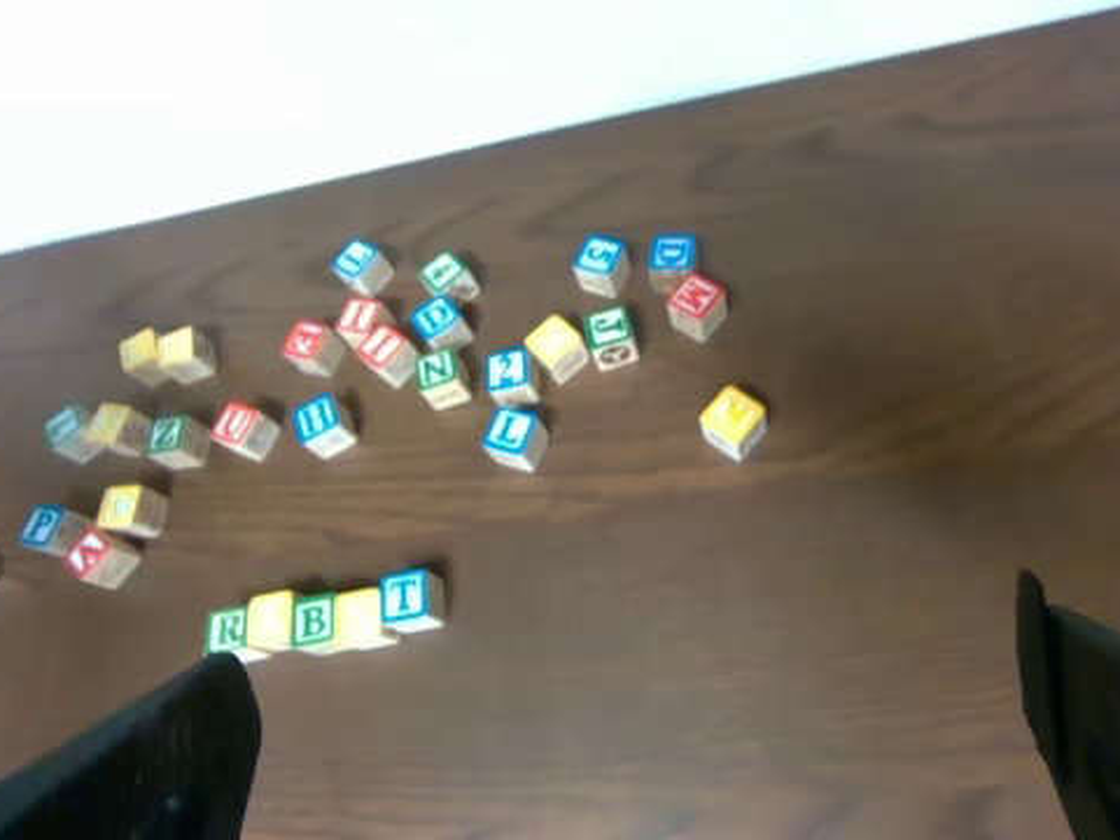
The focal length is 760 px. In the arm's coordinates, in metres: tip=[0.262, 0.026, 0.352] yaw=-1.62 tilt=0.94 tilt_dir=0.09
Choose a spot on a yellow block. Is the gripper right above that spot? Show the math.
Yellow block: at (731, 416)
Spot straight below the gripper: (745, 792)
Error right in the picture ≈ 0.009 m
Error up in the picture ≈ 0.208 m
Picture right, in the arm's axes = (cos(yaw), sin(yaw)) = (cos(-1.62), sin(-1.62)) = (-0.049, -0.999)
Picture up, in the arm's axes = (-sin(yaw), cos(yaw)) = (0.999, -0.049)
Move = error right · picture right + error up · picture up = 0.009 · (-0.049, -0.999) + 0.208 · (0.999, -0.049) = (0.207, -0.019) m
Target = tip + move = (0.262, 0.026) + (0.207, -0.019) = (0.469, 0.007) m
Length of the move = √(0.207² + (-0.019)²) = 0.208 m
Lined up (within 0.02 m)? 0.208 ≥ 0.02, so no
